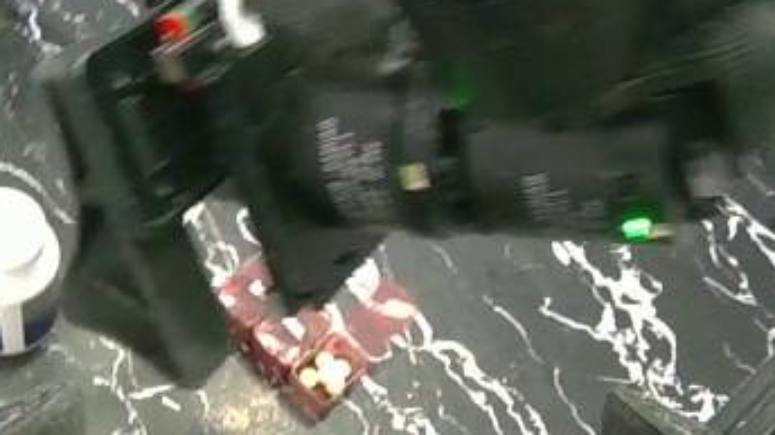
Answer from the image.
### Work out how far the white bottle cap @ <1, 260> is from the camera's viewpoint.
Options: 65.7 cm | 200.7 cm | 114.8 cm | 37.6 cm
37.6 cm

### how much to nudge the hand left or right for the white bottle cap @ <1, 260>
Options: right: 14.9 cm | left: 14.9 cm
left: 14.9 cm

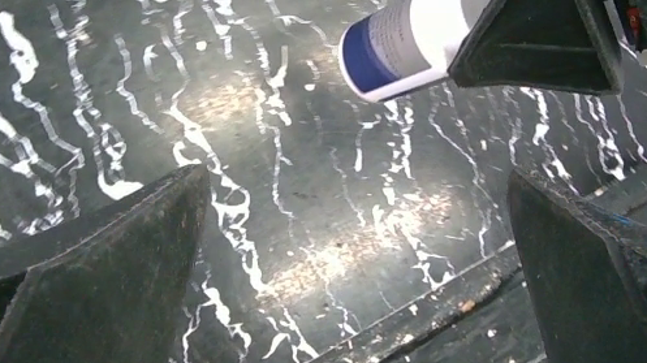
### Work out how far the white pill bottle @ <397, 52> is from the camera's viewpoint.
Options: 26.0 cm | 13.2 cm
26.0 cm

### how much to nudge the hand left or right for the white pill bottle @ <397, 52>
right: 1.9 cm

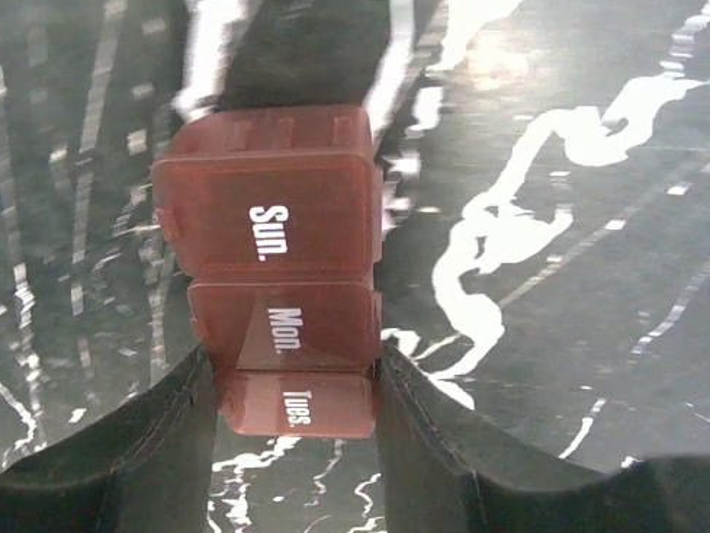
### Work out how far the reddish-brown pill box @ <266, 195> is from the camera's viewpoint.
Options: 9.9 cm | 4.3 cm | 15.1 cm | 6.5 cm
9.9 cm

### how much to nudge the hand left or right for the reddish-brown pill box @ <266, 195>
left: 0.5 cm

